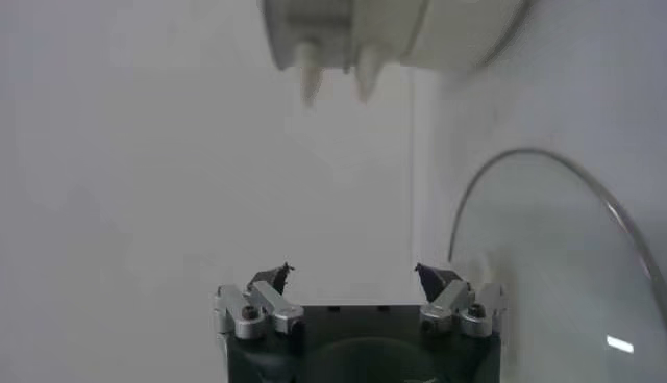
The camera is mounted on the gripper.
dist the point at (398, 108) to the point at (431, 142) (meters): 0.173
the point at (79, 264) camera range (meters): 0.587
straight-line distance the point at (373, 188) to the point at (202, 315) (meters): 0.384
